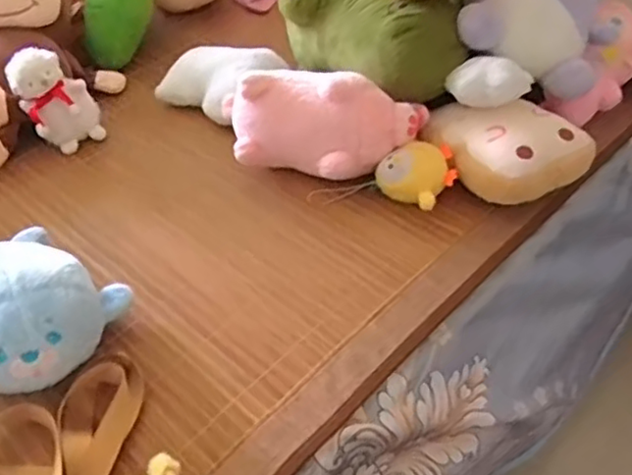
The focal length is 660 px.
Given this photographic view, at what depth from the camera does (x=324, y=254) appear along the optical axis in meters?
0.735

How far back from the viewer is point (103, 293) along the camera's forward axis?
2.135 feet

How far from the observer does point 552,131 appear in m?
0.756

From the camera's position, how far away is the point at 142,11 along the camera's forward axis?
1.038 meters

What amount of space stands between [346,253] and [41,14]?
1.887 ft

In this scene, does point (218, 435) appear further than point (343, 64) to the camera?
No

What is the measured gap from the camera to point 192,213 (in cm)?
78.2

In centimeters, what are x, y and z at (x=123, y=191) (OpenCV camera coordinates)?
(-24.1, -5.7, 82.1)

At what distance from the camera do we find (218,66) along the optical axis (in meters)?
0.903

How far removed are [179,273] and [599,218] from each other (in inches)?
20.54

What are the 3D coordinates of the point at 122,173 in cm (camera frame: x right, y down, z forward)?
(-25.2, -8.4, 85.3)

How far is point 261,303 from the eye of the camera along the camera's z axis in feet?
2.259

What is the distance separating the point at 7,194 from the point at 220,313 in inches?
13.64

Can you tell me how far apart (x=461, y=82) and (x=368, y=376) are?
1.206ft

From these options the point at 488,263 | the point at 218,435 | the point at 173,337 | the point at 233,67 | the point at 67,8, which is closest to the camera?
the point at 218,435

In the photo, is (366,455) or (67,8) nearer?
(366,455)

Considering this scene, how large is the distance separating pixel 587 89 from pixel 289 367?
519 mm

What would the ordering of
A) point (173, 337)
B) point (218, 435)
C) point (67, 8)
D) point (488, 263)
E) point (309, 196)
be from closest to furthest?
point (218, 435)
point (173, 337)
point (488, 263)
point (309, 196)
point (67, 8)

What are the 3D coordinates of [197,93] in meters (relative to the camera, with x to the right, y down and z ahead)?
(-0.163, -0.198, 0.902)

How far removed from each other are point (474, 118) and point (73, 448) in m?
0.560

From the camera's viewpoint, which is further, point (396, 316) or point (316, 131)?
point (316, 131)

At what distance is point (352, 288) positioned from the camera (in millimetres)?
701

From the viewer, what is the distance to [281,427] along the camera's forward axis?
0.586 m
